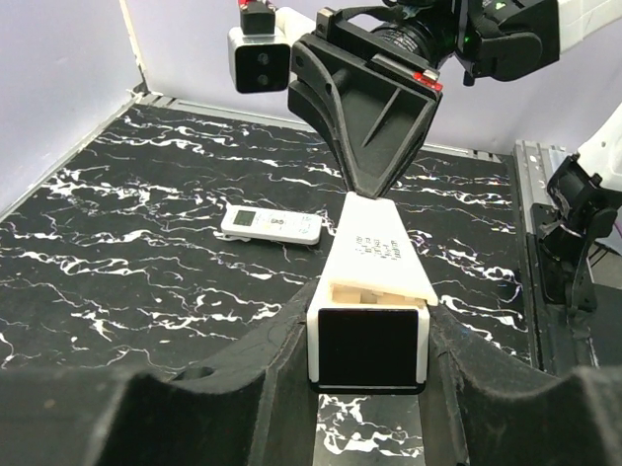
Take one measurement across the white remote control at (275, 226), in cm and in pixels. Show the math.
Actual size ~ 13.1 cm
Opposite edges: (223, 220), (320, 232)
Apparent size = sqrt((320 - 223)**2 + (232 - 220)**2) = 98 px
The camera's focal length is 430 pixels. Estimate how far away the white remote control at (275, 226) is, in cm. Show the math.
Depth = focal length * actual size / apparent size = 430 * 13.1 / 98 = 57.5 cm
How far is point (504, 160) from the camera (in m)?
0.806
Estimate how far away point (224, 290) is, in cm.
52.1
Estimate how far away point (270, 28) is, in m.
0.300
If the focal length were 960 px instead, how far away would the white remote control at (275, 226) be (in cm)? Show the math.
Depth = focal length * actual size / apparent size = 960 * 13.1 / 98 = 128.3 cm
